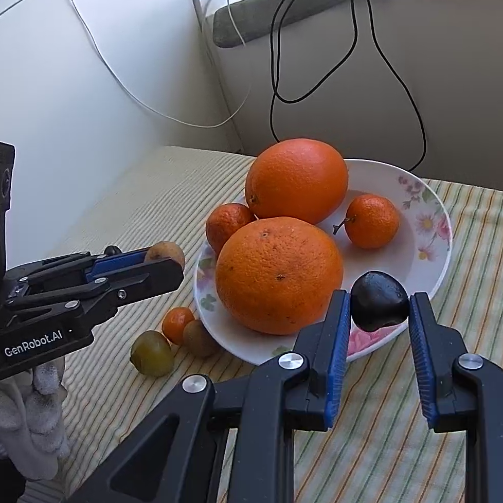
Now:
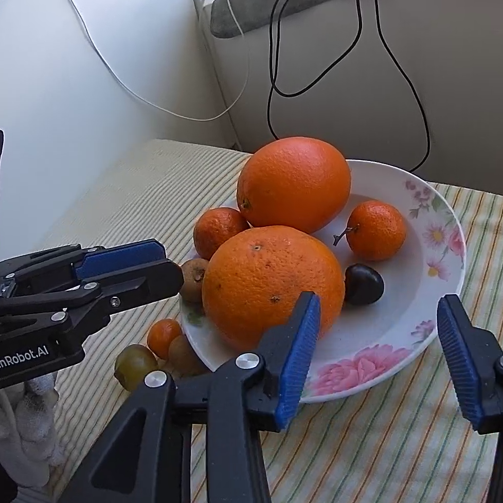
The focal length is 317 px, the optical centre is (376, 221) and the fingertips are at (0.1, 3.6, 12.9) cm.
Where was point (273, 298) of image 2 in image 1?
[279, 276]
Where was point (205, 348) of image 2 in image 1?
[217, 328]
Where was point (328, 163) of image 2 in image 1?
[328, 162]
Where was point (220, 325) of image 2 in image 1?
[231, 305]
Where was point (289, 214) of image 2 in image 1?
[293, 206]
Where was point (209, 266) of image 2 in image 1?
[222, 252]
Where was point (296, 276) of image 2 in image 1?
[299, 258]
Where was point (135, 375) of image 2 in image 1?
[151, 358]
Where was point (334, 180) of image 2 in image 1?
[333, 177]
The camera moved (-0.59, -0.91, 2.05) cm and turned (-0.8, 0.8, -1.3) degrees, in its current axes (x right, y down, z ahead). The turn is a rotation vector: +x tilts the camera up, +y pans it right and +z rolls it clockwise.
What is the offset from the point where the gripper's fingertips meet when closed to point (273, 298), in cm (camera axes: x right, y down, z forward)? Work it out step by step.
In image 1: (279, 276)
Lens distortion: small
With the camera's turn undone = (279, 276) rotated by (0.8, -0.8, 1.3) degrees = (273, 269)
Shift in y = 269 - 298 = -29 px
Pixels from centre = 269 - 221 = 48 px
Depth = (focal length * move down - pixels from centre * move ahead) / shift = (317 * (-0.91) - 48 * 2.05) / (-29) = (-288.47 - 98.4) / (-29) = -386.87 / (-29) = 13.3 cm
Right of the camera: about -4.6 cm
Down from the camera: about 3.4 cm
From the fingertips = (right, down, depth) - fingertips = (-4.6, 3.4, 13.3) - (0.1, 3.6, 12.9) = (-4.7, -0.2, 0.4) cm
If I closed now, would that point be between the fingertips? maybe
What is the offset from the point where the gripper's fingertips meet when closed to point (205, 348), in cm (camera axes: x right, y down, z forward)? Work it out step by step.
In image 1: (217, 328)
Lens distortion: too large to triangulate
Depth by eye: about 14.0 cm
Right of the camera: about -9.0 cm
Down from the camera: about 6.7 cm
From the fingertips = (right, down, depth) - fingertips = (-9.0, 6.7, 14.0) - (0.1, 3.6, 12.9) = (-9.1, 3.1, 1.1) cm
If I closed now, would that point be between the fingertips? no
